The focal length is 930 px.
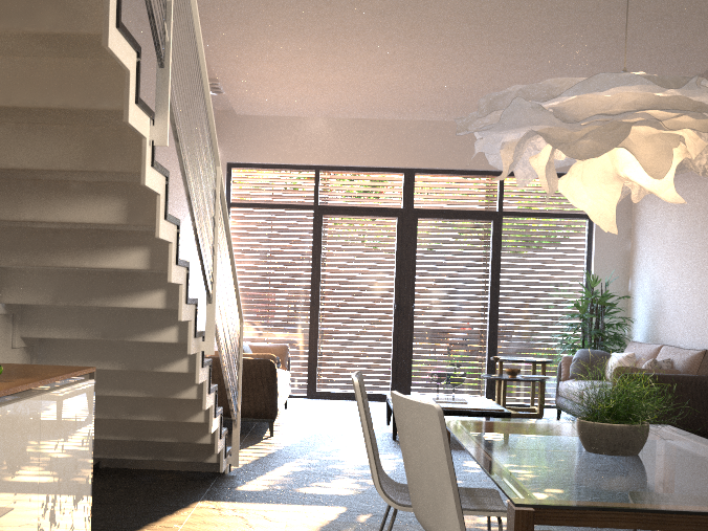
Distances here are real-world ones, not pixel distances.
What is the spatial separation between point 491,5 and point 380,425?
4.17 meters

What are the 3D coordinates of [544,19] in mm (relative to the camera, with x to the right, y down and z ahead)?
(1445, -1872, 7299)

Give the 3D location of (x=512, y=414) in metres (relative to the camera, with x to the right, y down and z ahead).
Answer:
(1.77, 1.66, 10.38)

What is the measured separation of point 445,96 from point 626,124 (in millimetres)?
7308

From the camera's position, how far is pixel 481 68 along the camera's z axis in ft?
28.8

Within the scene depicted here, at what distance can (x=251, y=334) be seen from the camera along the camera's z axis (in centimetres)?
1161

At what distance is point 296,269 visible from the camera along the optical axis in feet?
38.2

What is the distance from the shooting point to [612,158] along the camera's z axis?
9.92 ft

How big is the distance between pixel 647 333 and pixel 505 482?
8734 millimetres

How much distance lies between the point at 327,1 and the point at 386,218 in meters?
4.94

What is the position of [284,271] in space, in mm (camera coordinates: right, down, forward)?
(-878, 81, 11647)

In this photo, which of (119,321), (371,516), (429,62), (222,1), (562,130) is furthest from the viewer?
(429,62)

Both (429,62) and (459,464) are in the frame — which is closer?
(459,464)

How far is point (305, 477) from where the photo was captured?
6.24 meters

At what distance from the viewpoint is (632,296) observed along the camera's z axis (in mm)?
11386

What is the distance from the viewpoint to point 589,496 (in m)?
2.37

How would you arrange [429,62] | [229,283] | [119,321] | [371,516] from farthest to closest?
1. [429,62]
2. [229,283]
3. [371,516]
4. [119,321]

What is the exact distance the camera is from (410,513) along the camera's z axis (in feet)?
17.3

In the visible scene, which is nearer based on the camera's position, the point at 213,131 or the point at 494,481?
the point at 494,481

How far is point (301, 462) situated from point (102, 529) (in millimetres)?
2424

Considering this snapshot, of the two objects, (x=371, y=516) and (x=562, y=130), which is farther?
(x=371, y=516)

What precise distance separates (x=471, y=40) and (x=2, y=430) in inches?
238

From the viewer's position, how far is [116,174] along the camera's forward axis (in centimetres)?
347
